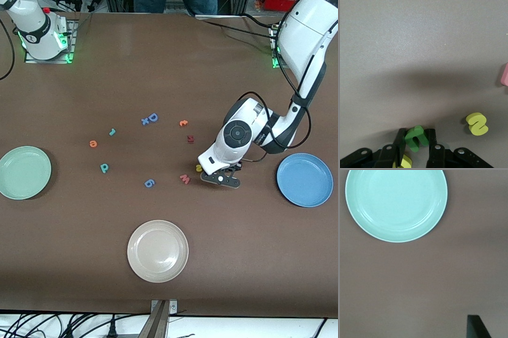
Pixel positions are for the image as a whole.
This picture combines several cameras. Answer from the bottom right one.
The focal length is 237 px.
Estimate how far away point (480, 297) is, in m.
0.574
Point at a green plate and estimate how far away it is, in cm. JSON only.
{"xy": [395, 191], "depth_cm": 47.9}
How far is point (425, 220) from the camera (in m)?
0.494
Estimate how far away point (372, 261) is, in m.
0.537
